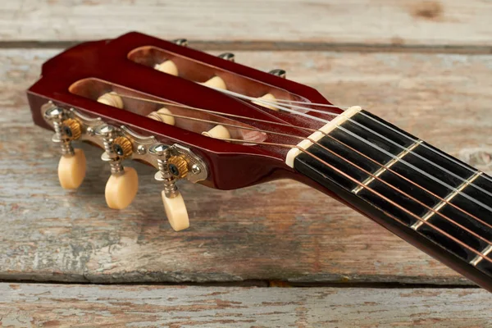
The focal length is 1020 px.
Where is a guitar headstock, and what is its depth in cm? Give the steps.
Position in the image: (170, 116)
Endpoints: (30, 102), (323, 124)
Apparent size = √((323 - 30)² + (124 - 102)²) = 294 px
Actual size ≈ 15.5 cm
Depth = focal length × actual size / apparent size = 1020 × 15.5 / 294 = 53.8 cm
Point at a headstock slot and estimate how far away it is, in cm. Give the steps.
Position in the image: (156, 102)
Endpoints: (74, 83), (266, 138)
Apparent size = √((266 - 74)² + (138 - 83)²) = 200 px
Actual size ≈ 10.7 cm
Depth = focal length × actual size / apparent size = 1020 × 10.7 / 200 = 54.6 cm
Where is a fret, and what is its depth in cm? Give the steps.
Position in the image: (446, 201)
Endpoints: (412, 228), (480, 171)
Apparent size = √((480 - 412)² + (228 - 171)²) = 89 px
Actual size ≈ 4.0 cm
Depth = focal length × actual size / apparent size = 1020 × 4.0 / 89 = 45.8 cm
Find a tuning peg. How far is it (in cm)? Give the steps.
Position in the image: (170, 186)
Endpoints: (164, 145), (179, 230)
Apparent size = √((179 - 164)² + (230 - 145)²) = 86 px
Actual size ≈ 4.4 cm
Depth = focal length × actual size / apparent size = 1020 × 4.4 / 86 = 52.2 cm
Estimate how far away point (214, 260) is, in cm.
54.6
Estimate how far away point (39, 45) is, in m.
0.721
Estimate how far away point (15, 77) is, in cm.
68.0
